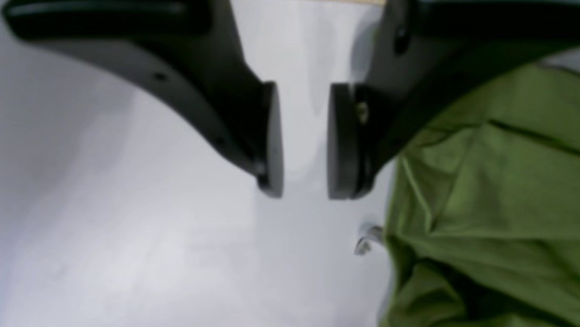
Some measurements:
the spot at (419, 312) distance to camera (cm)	14.8
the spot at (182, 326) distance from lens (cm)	16.8
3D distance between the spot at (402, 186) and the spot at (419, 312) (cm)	6.7
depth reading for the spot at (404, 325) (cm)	14.8
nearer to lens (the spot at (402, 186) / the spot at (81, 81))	spot at (402, 186)
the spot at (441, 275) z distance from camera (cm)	15.2
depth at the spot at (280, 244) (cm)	16.4
